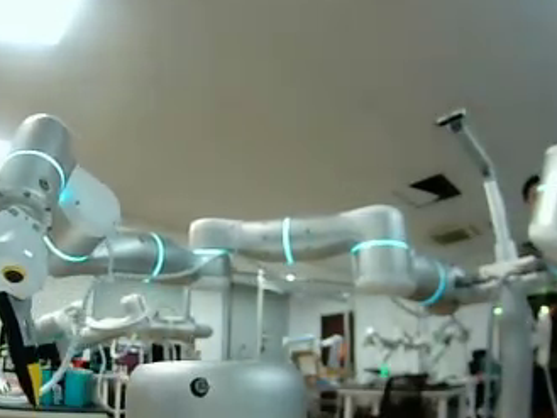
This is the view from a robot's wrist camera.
| point 483,310 z-depth (meters) | 4.2 |
| point 336,71 distance from viewpoint (meters) | 2.1 |
| sensor-to-point 420,166 distance (meters) | 3.0 |
| further back: point 457,66 or point 319,137 | point 319,137 |
| point 295,234 z-depth (meters) | 0.8 |
